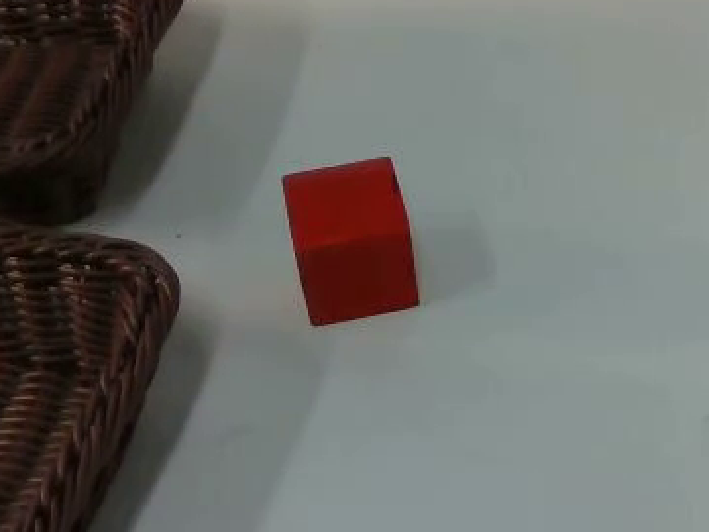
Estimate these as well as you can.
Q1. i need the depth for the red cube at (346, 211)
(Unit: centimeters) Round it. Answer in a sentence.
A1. I'd say 51cm.

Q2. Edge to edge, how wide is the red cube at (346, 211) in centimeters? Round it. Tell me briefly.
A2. About 5cm, judging by the image.

